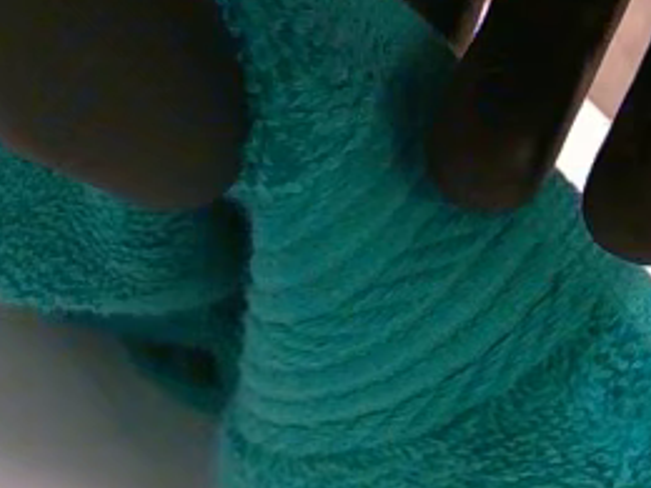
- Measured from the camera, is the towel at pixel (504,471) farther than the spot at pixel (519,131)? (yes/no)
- Yes.
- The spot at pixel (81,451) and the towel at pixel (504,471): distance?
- 6.2 inches.
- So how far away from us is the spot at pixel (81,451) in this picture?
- 10.8 inches.
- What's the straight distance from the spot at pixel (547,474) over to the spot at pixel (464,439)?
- 0.5 inches.
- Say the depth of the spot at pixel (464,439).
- 5.9 inches.
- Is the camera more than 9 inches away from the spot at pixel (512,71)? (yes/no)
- No.
